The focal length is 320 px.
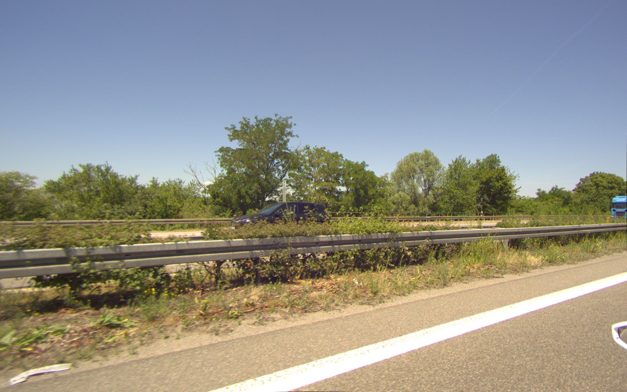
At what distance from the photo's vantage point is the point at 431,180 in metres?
54.3

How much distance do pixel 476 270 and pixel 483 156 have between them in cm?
5811

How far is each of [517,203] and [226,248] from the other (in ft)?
202

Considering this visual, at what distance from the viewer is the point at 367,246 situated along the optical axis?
21.2ft

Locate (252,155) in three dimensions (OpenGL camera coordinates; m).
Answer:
(-5.71, 3.77, -29.17)

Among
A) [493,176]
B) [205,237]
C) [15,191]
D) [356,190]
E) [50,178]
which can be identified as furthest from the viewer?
[493,176]

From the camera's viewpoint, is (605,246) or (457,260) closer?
(457,260)

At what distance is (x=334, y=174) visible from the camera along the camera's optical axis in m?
36.0

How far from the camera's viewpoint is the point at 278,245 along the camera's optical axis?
5.46 meters

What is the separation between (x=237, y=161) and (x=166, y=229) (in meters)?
9.30

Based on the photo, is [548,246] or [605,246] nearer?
[548,246]

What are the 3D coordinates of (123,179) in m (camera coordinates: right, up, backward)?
(-14.21, 1.35, -23.71)

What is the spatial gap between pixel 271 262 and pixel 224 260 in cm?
76

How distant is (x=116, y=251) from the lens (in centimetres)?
415

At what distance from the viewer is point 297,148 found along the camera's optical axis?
39093mm

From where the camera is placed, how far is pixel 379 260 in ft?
23.2

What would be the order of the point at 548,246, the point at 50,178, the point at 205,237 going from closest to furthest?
the point at 205,237, the point at 548,246, the point at 50,178

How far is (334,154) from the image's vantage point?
37.6 meters

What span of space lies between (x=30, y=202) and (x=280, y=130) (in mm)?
19559

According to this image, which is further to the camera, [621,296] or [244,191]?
[244,191]

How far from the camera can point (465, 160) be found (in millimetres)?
54320

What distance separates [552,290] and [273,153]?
29.6 m

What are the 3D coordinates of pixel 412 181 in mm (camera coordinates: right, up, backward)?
(15381, 2572, -50916)
